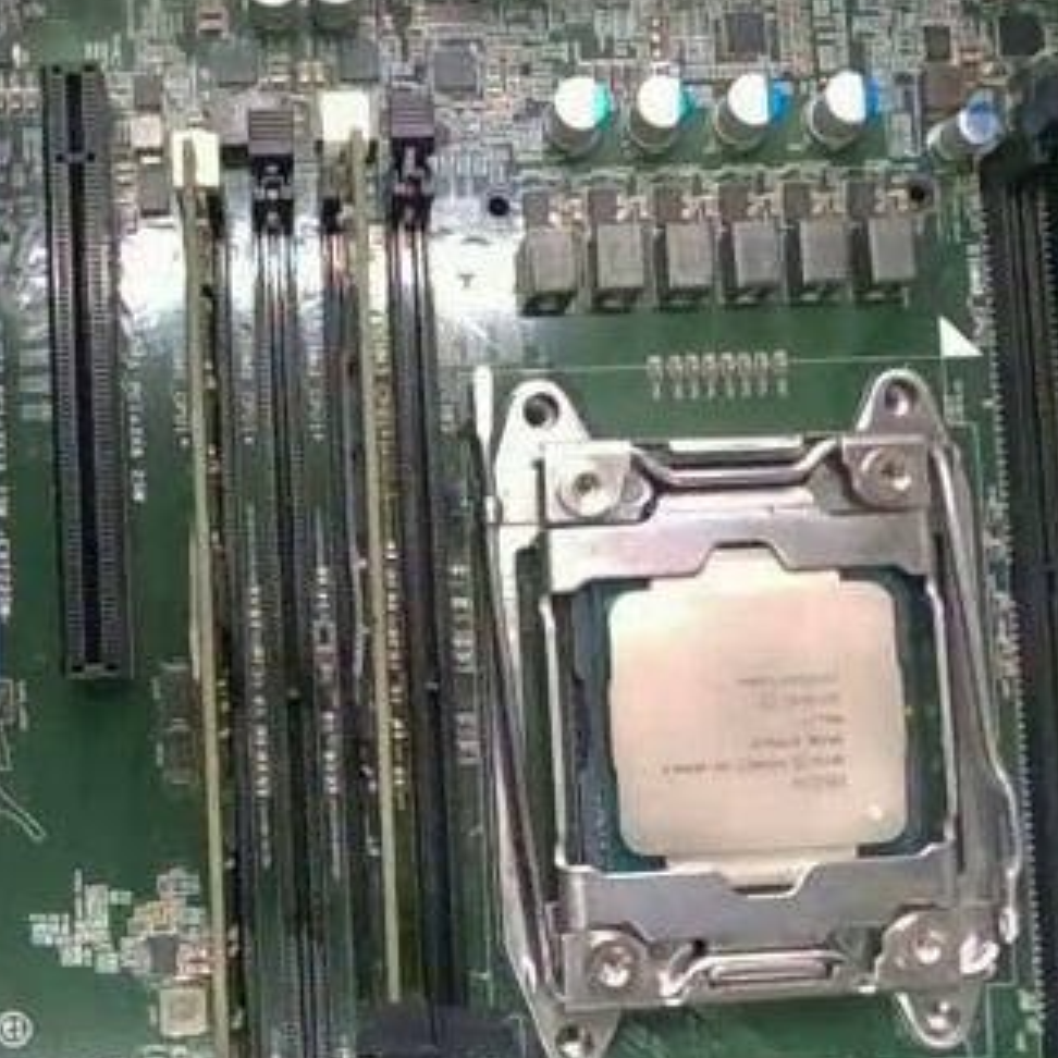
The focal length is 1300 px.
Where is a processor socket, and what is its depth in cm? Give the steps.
Location: (765, 710)
Opposite edges: (484, 724), (989, 689)
Span in the image = √((989 − 484)² + (724 − 689)²) = 506 px
Physical span ≈ 7.6 cm
Depth = focal length × physical span / span in the image = 1300 × 7.6 / 506 = 19.5 cm
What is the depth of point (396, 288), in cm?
19.5
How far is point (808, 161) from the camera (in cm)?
20.1
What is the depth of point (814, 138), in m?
0.201
